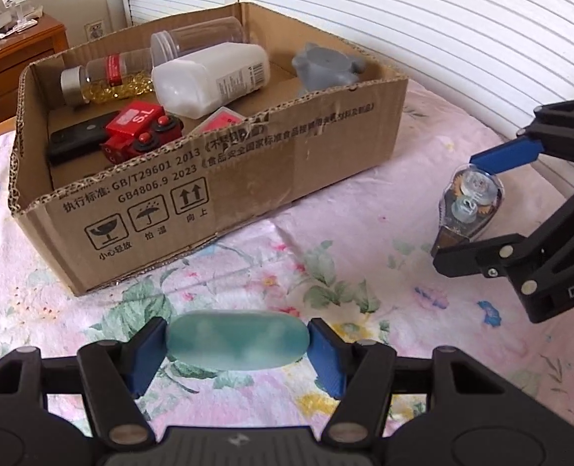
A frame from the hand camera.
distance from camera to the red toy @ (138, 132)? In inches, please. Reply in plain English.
Along the camera's viewing axis, the red toy @ (138, 132) is 9.0 inches out.
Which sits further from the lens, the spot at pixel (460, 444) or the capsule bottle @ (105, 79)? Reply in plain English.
Of the capsule bottle @ (105, 79) and the spot at pixel (460, 444), the camera is farther from the capsule bottle @ (105, 79).
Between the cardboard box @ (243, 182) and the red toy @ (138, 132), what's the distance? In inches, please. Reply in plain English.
Measured in 3D, the distance from the cardboard box @ (243, 182) to the red toy @ (138, 132) is 3.4 inches.
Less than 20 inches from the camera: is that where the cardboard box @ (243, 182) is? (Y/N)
Y
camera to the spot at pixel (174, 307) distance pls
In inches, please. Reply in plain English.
The z-distance from the camera to the spot at pixel (174, 307) is 7.7 inches.
